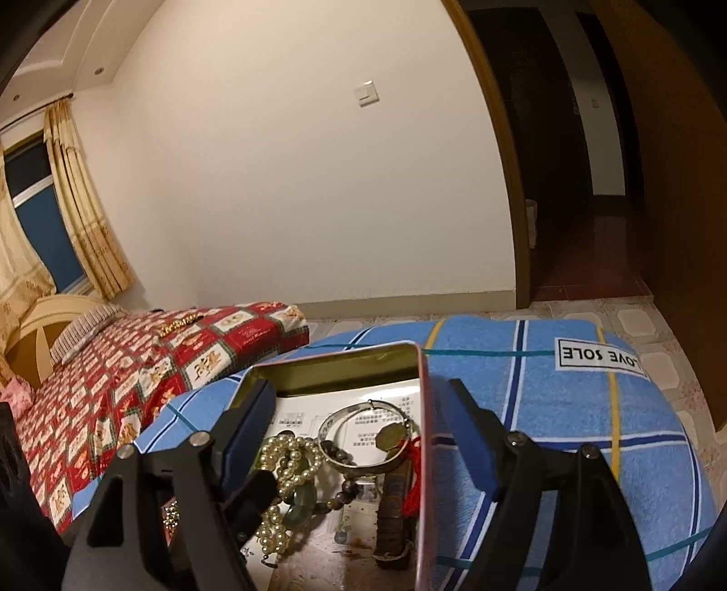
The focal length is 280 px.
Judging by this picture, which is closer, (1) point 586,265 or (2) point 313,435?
(2) point 313,435

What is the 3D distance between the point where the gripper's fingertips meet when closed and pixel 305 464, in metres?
0.08

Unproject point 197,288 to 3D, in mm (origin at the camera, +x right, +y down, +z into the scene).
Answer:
(-1300, -180, 2040)

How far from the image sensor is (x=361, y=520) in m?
0.14

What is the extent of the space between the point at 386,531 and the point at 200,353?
1.384ft

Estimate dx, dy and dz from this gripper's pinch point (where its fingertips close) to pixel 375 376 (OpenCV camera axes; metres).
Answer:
(0.015, 0.016, 0.088)

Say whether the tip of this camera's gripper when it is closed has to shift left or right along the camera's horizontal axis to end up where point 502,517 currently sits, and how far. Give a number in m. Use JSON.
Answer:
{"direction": "right", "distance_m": 0.032}

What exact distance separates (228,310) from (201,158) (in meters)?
1.29

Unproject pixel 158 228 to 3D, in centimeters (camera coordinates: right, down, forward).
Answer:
(-162.4, -67.9, 180.7)

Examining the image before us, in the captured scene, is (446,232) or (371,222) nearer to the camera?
(446,232)

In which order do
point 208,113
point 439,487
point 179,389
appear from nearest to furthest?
point 439,487
point 179,389
point 208,113

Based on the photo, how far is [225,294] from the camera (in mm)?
1931

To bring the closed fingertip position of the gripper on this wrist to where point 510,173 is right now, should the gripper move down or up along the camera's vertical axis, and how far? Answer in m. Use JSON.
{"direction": "up", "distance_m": 0.564}

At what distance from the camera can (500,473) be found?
60 millimetres

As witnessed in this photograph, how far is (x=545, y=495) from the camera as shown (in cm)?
10.4

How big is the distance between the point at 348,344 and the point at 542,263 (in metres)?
1.64

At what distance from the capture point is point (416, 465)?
143mm

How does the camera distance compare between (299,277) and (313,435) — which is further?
(299,277)

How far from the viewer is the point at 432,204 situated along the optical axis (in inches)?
41.80

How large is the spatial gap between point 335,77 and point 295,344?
1086mm

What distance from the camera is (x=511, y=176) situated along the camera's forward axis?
0.86 metres

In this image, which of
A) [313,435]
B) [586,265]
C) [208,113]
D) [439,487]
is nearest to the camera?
[439,487]

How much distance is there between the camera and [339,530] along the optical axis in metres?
0.14

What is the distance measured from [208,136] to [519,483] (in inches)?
69.93

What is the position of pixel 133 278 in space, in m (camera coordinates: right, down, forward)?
(-1.783, -0.260, 1.712)

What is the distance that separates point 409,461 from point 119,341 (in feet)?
3.64

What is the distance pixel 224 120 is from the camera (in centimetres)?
111.4
